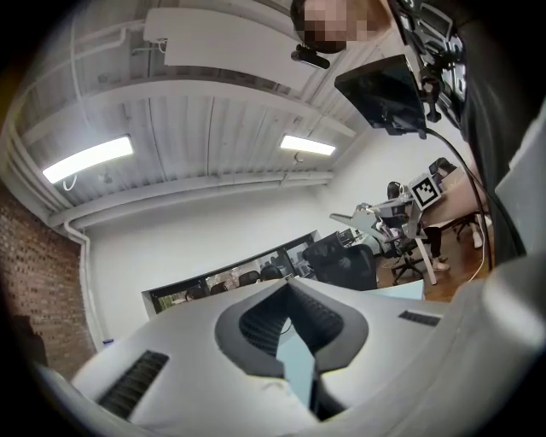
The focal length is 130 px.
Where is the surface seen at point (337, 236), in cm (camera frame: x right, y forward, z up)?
(34.9, 71.2, -12.9)

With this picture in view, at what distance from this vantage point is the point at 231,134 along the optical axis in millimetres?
1586

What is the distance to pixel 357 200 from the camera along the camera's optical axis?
267.7 cm

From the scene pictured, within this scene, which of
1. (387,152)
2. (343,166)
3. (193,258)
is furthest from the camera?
(343,166)

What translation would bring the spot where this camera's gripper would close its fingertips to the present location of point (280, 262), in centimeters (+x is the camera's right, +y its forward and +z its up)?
(3.3, 231.0, -87.9)

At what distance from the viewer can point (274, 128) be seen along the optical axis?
178.5 centimetres

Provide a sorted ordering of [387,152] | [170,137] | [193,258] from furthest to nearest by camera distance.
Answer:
1. [387,152]
2. [193,258]
3. [170,137]

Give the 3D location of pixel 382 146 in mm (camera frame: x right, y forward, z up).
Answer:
(2162, 2027, 1424)

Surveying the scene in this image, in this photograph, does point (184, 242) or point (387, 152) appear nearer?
point (184, 242)

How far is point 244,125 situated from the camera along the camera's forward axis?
155.2 centimetres

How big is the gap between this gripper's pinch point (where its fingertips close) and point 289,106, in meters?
1.779

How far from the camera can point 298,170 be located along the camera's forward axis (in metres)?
3.048

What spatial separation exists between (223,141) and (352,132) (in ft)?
7.965

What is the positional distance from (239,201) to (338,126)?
2.268m

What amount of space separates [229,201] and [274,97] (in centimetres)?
181.2

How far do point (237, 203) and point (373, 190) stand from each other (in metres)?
2.849

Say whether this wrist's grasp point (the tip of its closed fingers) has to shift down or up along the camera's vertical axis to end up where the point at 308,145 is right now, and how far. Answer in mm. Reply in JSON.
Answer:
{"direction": "up", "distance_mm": 1036}

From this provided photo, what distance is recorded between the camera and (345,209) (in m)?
2.939

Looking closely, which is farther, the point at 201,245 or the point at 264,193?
the point at 264,193

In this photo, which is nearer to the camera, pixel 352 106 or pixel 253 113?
pixel 253 113

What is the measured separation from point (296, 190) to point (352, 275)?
2757mm

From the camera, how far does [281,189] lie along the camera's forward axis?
9.926 ft

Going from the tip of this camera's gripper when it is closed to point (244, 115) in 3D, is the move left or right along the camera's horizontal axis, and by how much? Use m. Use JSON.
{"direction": "left", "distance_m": 0.452}

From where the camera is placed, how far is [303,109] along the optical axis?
4.464 ft

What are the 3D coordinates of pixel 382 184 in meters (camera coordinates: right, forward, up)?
(2.184, 2.212, 0.633)

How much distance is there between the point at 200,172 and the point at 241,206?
942 millimetres

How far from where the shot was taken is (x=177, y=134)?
1.183 metres
